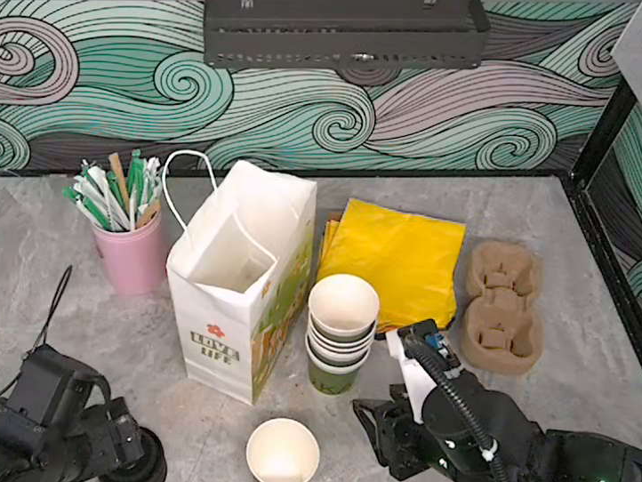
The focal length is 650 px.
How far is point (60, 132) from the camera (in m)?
1.175
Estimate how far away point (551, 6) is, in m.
1.016
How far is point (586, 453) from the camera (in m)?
0.503
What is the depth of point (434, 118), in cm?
119.1
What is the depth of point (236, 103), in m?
1.167
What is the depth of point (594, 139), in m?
1.206
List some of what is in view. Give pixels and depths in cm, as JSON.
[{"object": "pink holder cup", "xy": [134, 261], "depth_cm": 101.9}, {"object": "brown pulp cup carrier", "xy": [502, 333], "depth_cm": 97.2}]
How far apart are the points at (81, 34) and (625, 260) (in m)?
1.020
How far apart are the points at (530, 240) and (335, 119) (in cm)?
40.6
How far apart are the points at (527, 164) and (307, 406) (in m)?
0.688
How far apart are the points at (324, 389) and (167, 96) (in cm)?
57.3
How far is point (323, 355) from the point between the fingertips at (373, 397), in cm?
13.0
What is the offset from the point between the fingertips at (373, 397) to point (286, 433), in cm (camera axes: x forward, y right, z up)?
8.2, -9.1, -6.7
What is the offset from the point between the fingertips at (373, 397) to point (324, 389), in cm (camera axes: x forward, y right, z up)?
20.5, -3.0, -4.3
